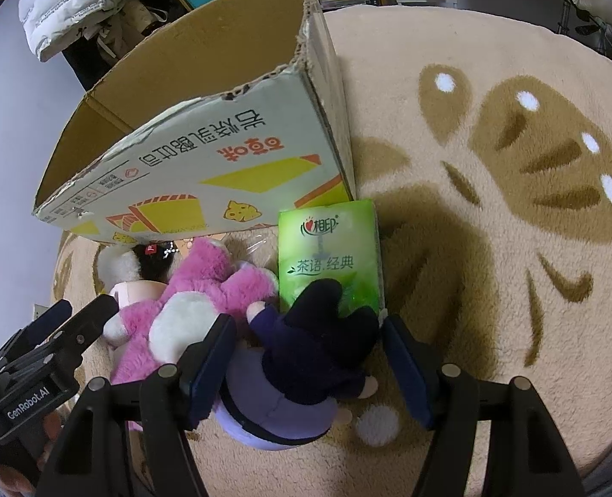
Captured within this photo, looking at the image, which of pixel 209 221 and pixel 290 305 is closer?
pixel 290 305

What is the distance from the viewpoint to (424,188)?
0.488ft

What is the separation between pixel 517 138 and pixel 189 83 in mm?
279

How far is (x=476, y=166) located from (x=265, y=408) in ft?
0.59

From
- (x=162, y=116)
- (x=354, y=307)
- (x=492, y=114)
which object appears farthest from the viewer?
(x=492, y=114)

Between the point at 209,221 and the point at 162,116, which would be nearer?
the point at 162,116

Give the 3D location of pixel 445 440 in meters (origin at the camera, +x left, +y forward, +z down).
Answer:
(-0.034, 0.044, 0.046)

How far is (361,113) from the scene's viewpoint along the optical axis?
0.594ft

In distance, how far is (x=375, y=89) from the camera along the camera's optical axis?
185 mm

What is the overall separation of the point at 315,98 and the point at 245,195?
0.231 feet

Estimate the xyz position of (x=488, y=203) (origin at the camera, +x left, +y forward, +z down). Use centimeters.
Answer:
(-11.2, 13.2, -2.8)

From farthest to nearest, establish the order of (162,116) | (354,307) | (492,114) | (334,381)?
(492,114), (354,307), (334,381), (162,116)

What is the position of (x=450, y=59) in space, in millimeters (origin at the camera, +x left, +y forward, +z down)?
(-134, 171, -177)

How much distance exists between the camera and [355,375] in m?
0.10

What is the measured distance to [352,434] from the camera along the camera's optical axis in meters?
0.12

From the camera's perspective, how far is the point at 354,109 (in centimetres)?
18.4

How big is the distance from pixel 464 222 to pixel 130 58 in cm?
29.4

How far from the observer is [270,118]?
0.259 feet

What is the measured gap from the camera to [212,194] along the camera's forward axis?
128 millimetres

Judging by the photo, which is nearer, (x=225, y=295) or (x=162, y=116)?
(x=162, y=116)

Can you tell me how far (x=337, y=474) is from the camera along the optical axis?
11.8cm

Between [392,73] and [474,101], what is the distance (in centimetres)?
7.6

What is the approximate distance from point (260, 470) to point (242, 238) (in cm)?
17.0
